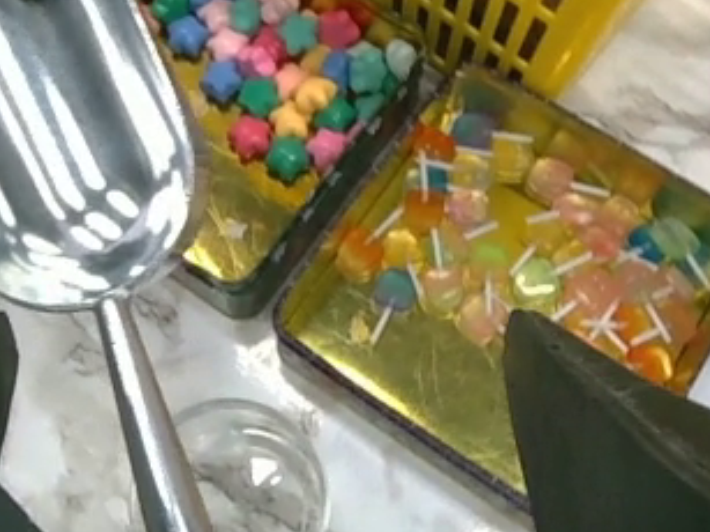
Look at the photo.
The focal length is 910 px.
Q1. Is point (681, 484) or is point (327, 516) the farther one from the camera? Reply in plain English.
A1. Comparing point (681, 484) with point (327, 516), the object at greater depth is point (327, 516).

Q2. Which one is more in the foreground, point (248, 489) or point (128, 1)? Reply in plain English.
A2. Comparing point (248, 489) and point (128, 1), the smaller distance from the camera belongs to point (128, 1).

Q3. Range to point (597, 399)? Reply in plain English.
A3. The camera is separated from point (597, 399) by 10.6 centimeters.

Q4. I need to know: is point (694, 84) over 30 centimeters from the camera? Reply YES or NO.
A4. YES

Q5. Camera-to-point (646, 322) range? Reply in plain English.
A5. Seen from the camera, point (646, 322) lies at a depth of 45.0 centimeters.

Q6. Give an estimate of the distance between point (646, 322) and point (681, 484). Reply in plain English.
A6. A string stretched from point (646, 322) to point (681, 484) would measure 38.3 centimeters.

